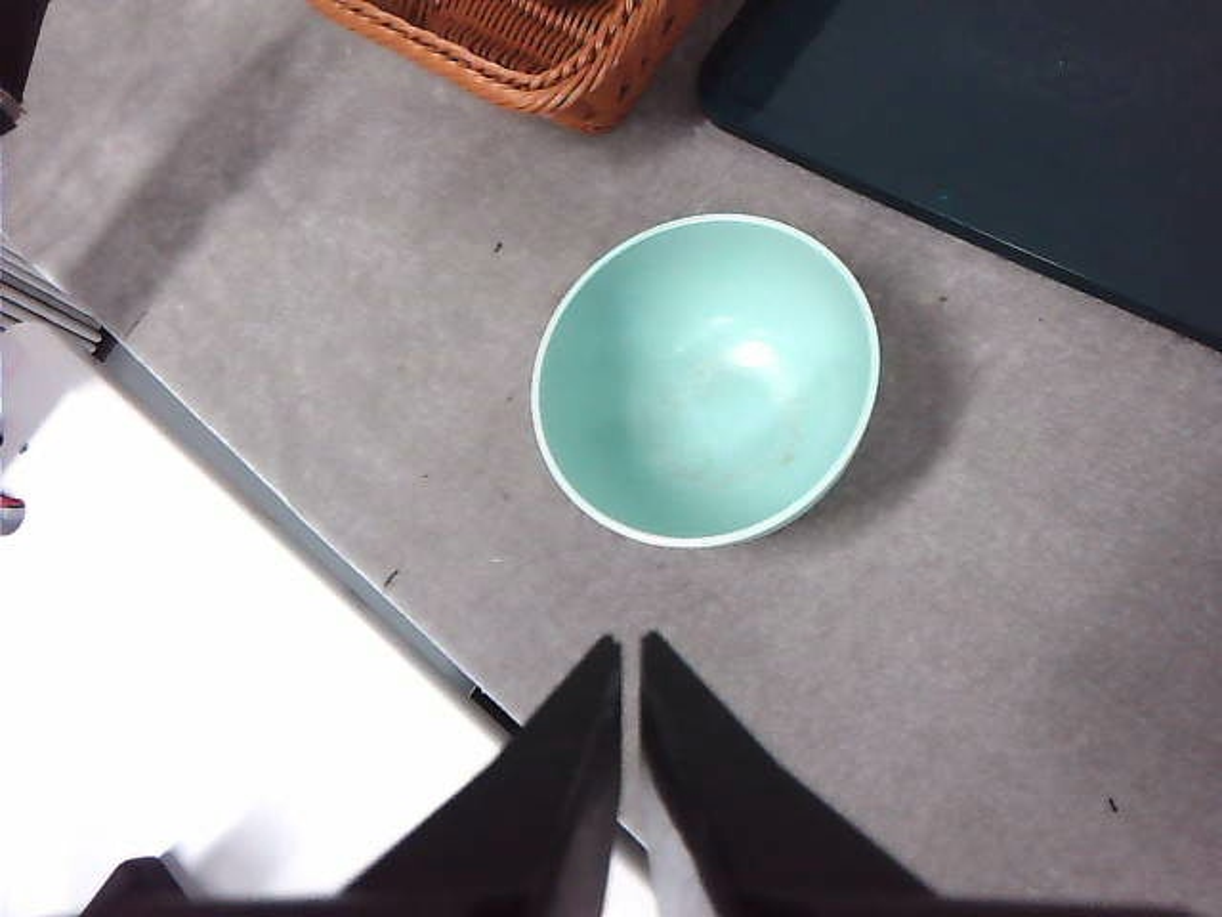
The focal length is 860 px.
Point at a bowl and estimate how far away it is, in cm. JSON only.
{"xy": [707, 375], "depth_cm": 34.5}
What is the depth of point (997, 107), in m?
0.340
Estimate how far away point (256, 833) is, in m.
0.349
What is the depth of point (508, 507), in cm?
36.0
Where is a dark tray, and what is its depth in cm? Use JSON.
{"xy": [993, 115], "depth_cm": 34.0}
